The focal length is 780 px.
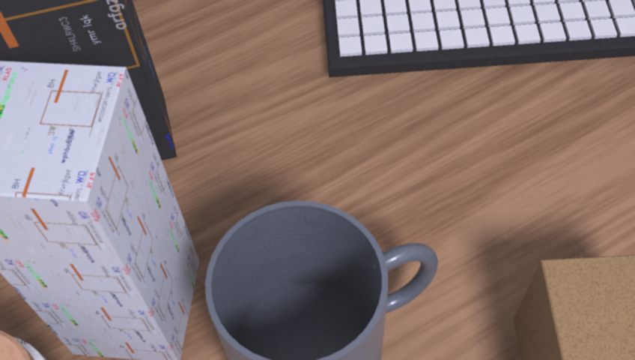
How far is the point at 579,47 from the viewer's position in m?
0.574

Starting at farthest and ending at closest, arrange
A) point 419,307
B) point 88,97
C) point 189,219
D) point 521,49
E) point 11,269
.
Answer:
point 521,49 → point 189,219 → point 419,307 → point 11,269 → point 88,97

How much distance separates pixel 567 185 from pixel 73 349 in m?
0.338

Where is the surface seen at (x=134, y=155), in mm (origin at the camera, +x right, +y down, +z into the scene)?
(-86, -11, 363)

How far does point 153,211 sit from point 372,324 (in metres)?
0.126

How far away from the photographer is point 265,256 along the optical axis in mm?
447

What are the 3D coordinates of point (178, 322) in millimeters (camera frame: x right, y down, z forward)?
(-83, 85, 463)

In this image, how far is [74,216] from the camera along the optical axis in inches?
12.59

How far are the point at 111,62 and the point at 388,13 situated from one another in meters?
0.232

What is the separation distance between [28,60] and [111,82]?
0.128m

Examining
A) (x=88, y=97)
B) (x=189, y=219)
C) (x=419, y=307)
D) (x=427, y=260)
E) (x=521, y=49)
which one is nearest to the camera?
(x=88, y=97)

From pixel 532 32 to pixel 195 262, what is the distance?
301mm

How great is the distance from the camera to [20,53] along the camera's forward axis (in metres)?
0.434

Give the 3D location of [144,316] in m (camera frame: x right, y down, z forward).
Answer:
(-0.092, 0.072, 0.410)

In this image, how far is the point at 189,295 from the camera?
19.11 inches

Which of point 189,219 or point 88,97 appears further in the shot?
point 189,219

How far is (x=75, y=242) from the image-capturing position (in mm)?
341

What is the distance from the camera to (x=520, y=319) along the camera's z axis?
0.461 metres

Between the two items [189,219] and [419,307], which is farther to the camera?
[189,219]

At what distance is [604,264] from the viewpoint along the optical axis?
405 mm

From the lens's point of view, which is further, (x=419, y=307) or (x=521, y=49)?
(x=521, y=49)

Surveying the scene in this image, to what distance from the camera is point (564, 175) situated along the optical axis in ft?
1.747
